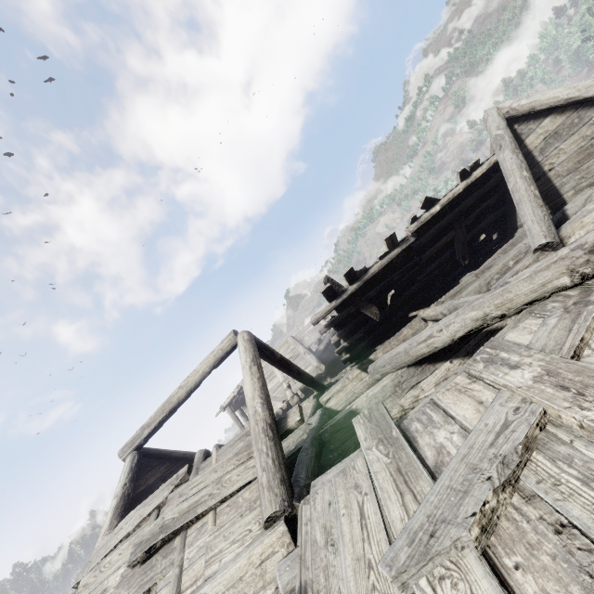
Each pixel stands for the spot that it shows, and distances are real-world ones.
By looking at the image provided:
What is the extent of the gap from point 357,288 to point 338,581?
7.26 metres

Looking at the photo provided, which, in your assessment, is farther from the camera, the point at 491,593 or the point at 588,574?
the point at 491,593

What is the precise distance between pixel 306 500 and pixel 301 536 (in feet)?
1.49

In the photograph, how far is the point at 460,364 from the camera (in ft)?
18.5

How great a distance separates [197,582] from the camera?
153 inches

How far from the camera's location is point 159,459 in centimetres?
912

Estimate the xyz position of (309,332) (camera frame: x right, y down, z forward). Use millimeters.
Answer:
(890, 2538, 21094)

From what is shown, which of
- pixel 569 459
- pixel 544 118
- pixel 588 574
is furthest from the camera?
pixel 544 118

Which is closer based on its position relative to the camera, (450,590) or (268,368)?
(450,590)

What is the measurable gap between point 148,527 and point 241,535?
224 centimetres

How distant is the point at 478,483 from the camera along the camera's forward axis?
207 cm

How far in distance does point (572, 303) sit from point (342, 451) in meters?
4.41

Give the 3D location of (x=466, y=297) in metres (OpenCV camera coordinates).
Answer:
(3.95, 0.01, 6.93)

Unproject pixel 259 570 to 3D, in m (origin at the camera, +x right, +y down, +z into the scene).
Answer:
(-0.44, 3.20, 3.48)

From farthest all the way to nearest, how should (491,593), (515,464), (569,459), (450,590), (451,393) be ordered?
(451,393) → (515,464) → (569,459) → (450,590) → (491,593)

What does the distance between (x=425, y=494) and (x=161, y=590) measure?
4.27m

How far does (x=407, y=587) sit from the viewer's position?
75.4 inches

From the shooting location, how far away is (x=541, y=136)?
757 cm

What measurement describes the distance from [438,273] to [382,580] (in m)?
10.00

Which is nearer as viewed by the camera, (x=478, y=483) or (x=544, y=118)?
(x=478, y=483)

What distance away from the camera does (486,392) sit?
293cm

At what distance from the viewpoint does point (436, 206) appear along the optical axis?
28.4 feet

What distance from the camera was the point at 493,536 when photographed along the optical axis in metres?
1.85
